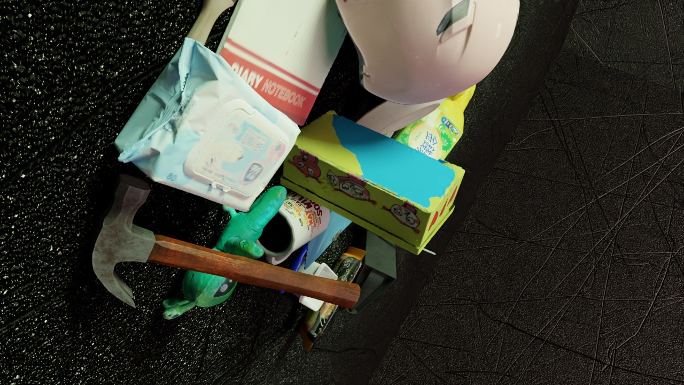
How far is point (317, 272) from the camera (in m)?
0.89
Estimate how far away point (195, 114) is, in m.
0.41
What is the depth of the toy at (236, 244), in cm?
57.3
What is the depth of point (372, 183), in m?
0.62
